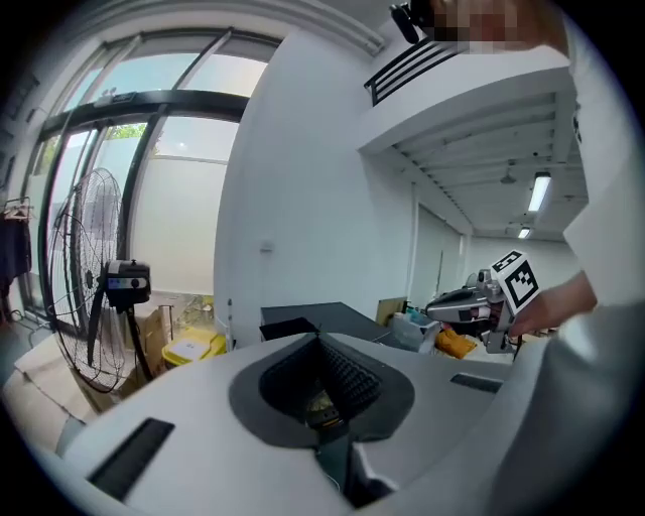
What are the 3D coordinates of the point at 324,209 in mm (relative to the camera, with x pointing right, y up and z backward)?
(35, 426, -1258)

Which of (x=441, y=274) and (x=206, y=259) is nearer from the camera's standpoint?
(x=206, y=259)

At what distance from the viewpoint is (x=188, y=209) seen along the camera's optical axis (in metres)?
0.997

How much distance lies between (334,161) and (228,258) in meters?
1.208

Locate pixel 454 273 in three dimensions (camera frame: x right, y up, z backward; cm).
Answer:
(392.3, -42.9, -360.0)

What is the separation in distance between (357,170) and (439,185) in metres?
1.930

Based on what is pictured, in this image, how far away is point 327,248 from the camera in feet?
4.297

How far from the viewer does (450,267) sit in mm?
3406

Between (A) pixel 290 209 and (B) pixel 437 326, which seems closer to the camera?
(A) pixel 290 209

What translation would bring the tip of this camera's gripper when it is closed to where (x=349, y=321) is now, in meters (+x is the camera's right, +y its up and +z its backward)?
(0.156, -0.299, -0.696)

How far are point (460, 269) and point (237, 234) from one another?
5.776 m

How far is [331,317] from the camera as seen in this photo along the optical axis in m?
0.844

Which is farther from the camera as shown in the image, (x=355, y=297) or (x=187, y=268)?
(x=355, y=297)

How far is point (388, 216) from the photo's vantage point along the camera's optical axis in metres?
1.655

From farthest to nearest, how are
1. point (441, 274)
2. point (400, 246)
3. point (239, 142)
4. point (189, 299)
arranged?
1. point (441, 274)
2. point (400, 246)
3. point (189, 299)
4. point (239, 142)

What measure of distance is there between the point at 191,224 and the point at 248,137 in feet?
2.696

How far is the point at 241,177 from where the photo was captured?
93.2cm

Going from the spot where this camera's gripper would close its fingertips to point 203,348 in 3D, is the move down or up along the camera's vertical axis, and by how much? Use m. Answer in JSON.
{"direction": "down", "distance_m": 0.493}

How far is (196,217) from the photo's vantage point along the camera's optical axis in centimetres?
103.3

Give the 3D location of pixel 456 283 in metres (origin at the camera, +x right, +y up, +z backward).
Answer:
(4.254, -0.774, -3.796)

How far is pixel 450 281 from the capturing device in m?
3.512

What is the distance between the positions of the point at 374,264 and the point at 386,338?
102.5 cm

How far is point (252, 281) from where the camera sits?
1048 millimetres

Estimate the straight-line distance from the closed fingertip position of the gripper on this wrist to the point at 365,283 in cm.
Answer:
154.7

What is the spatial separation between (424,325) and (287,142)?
2332mm

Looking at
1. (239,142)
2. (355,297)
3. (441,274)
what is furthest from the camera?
(441,274)

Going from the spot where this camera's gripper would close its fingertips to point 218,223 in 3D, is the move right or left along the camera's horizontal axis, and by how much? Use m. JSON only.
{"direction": "left", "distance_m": 0.691}
